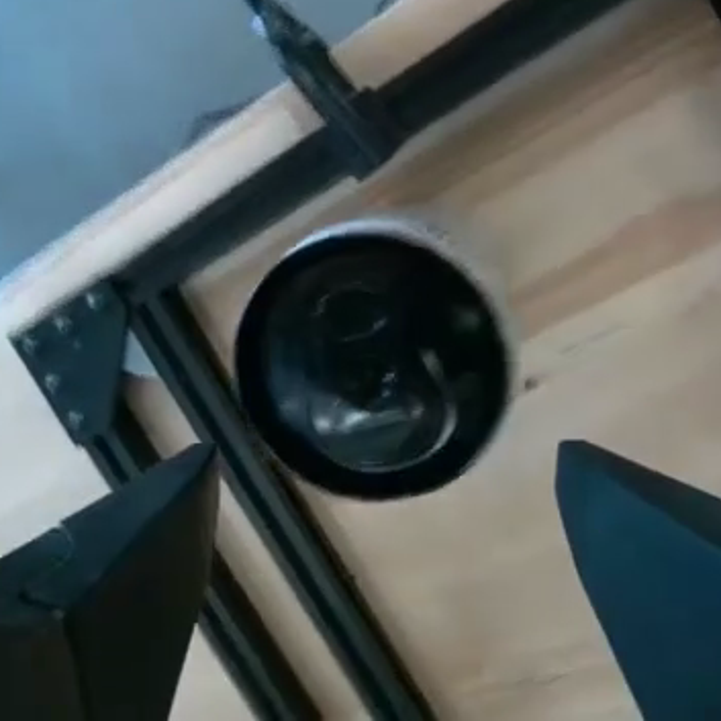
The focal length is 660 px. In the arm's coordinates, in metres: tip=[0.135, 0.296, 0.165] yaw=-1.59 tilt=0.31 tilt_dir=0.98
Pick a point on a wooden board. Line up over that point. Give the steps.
Wooden board: at (707, 362)
Where the gripper would land: (409, 446)
Offset right in the picture ≈ 0.091 m
Offset up in the picture ≈ -0.010 m (measured parallel to the ground, though from here the point appears above the landing spot)
Picture right, in the arm's axes = (cos(yaw), sin(yaw)) = (cos(-1.59), sin(-1.59)) = (-0.019, -1.000)
Picture up, in the arm's axes = (-sin(yaw), cos(yaw)) = (1.000, -0.019)
Move = offset right × picture right + offset up × picture up = 0.091 × (-0.019, -1.000) + (-0.010) × (1.000, -0.019) = (-0.012, -0.091) m
Goal = tip + move = (0.135, 0.296) + (-0.012, -0.091) = (0.123, 0.205) m
Length of the move = √((-0.012)² + (-0.091)²) = 0.092 m
Lined up already (within 0.02 m)? 0.092 ≥ 0.02, so no
